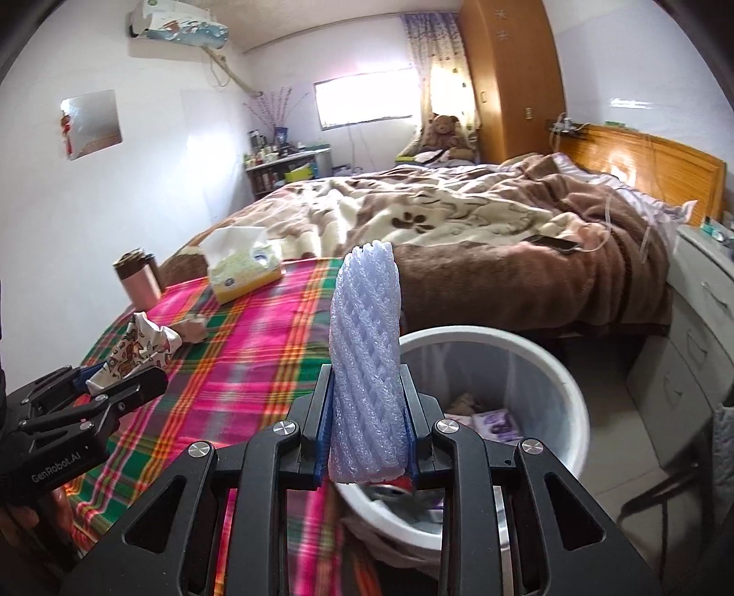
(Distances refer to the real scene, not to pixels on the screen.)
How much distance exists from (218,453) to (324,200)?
4.088ft

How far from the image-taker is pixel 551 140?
4.103 ft

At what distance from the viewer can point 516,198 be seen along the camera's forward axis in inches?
34.25

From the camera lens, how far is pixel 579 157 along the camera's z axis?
1130mm

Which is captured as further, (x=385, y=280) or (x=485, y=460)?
(x=385, y=280)

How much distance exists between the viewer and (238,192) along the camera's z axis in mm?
2171

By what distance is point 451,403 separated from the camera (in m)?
0.349

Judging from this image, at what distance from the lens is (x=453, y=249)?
638mm

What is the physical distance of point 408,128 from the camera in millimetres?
2250

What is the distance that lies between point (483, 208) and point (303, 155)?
75.50 inches

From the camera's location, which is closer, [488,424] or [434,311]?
[488,424]

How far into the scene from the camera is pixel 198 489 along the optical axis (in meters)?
0.048

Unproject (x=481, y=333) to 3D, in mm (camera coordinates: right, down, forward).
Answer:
(137, 33, 297)

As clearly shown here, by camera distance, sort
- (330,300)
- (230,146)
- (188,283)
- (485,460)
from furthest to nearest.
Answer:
(230,146) > (188,283) > (330,300) > (485,460)

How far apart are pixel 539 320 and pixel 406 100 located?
2.475 m

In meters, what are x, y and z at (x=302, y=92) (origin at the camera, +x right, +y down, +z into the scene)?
(-0.557, -2.052, 2.133)

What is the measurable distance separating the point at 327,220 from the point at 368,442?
33.18 inches

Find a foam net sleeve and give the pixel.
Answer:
(365, 358)
